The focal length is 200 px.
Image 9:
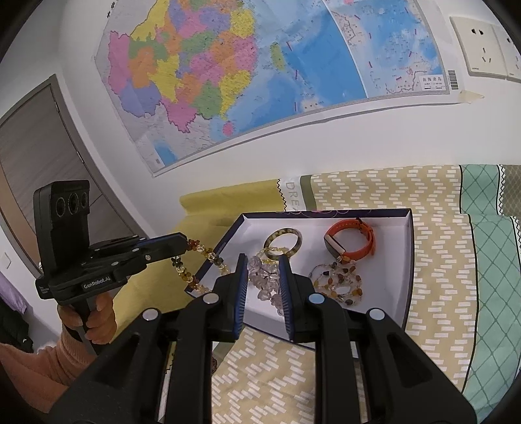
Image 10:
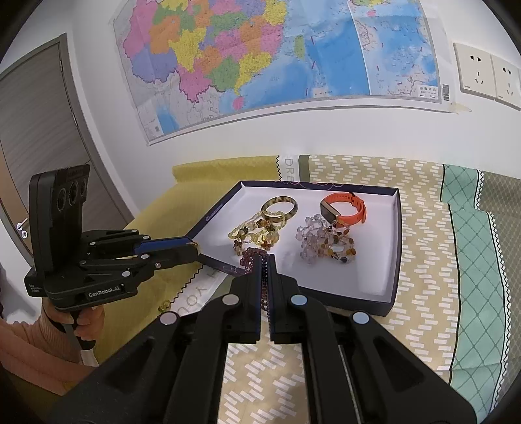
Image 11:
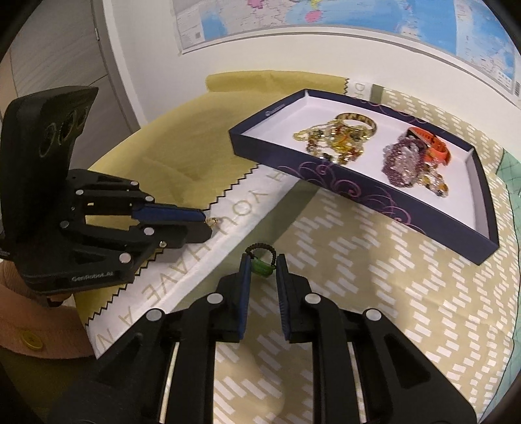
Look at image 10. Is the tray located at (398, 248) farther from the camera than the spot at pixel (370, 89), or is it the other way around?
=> The spot at pixel (370, 89).
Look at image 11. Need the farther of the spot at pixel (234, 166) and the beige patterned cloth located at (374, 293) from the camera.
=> The spot at pixel (234, 166).
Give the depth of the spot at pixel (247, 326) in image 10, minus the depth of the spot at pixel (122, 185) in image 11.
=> -7.0 cm.
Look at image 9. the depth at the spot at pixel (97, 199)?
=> Approximately 106.7 cm.
